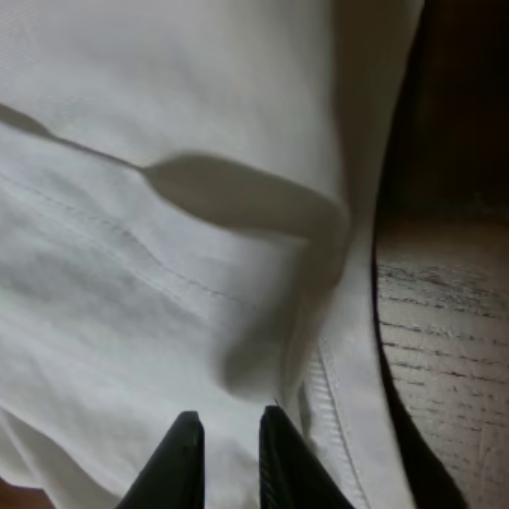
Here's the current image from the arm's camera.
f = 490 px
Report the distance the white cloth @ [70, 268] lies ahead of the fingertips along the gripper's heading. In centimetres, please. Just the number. 6.0
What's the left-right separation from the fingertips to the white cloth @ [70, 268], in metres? left: 0.047
